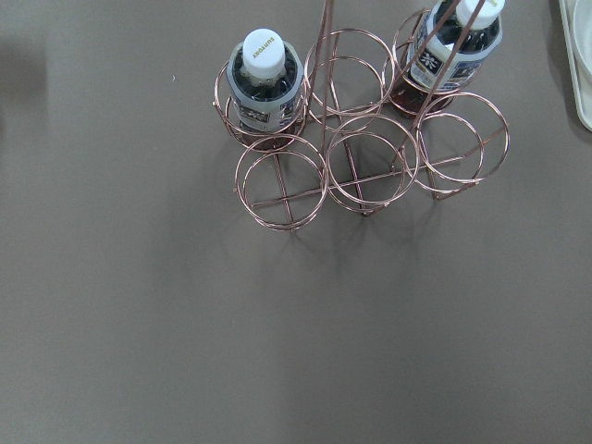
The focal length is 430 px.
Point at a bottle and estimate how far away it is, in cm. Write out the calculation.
Pixel: (264, 71)
Opposite edges: (230, 88), (302, 72)
Size in the image = sqrt((302 - 230)^2 + (88 - 72)^2) = 74 px
True size ≈ 5.8 cm
Distance = focal length * true size / size in the image = 430 * 5.8 / 74 = 33.7 cm
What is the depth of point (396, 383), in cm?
48.4
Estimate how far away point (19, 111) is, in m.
0.514
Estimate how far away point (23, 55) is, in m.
0.521
